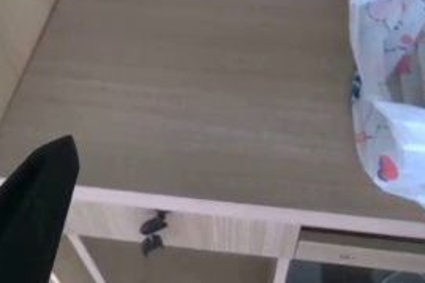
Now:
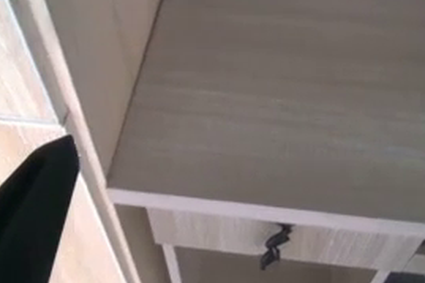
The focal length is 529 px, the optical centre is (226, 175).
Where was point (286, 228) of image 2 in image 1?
[161, 214]
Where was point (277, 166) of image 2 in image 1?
[150, 153]
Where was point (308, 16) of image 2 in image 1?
[204, 7]
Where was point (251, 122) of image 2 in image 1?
[131, 111]
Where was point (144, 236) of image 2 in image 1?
hidden
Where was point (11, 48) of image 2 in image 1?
out of view
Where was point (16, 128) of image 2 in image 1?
out of view
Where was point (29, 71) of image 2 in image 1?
out of view
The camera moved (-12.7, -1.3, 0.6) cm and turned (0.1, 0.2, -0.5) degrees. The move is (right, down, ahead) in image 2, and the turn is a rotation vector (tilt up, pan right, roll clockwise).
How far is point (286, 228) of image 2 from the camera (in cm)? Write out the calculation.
In image 1: (161, 214)
Lens distortion: small
Corrected for the turn = (161, 214) rotated by (-0.1, -0.2, 0.5) degrees = (159, 214)
Disparity in x = 159 - 286 = -127 px
Pixels from centre = 159 - 226 = -67 px
Depth = (focal length * move right - pixels from centre * move ahead) / disparity = (529 * (-12.7) - (-67) * 0.6) / (-127) = (-6718.3 - (-40.2)) / (-127) = -6678.1 / (-127) = 52.6 cm
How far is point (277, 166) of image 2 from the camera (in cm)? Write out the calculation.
In image 1: (150, 153)
Lens distortion: small
Corrected for the turn = (150, 153) rotated by (-0.1, -0.2, 0.5) degrees = (148, 153)
Disparity in x = 148 - 277 = -129 px
Pixels from centre = 148 - 226 = -78 px
Depth = (focal length * move right - pixels from centre * move ahead) / disparity = (529 * (-12.7) - (-78) * 0.6) / (-129) = (-6718.3 - (-46.8)) / (-129) = -6671.5 / (-129) = 51.7 cm
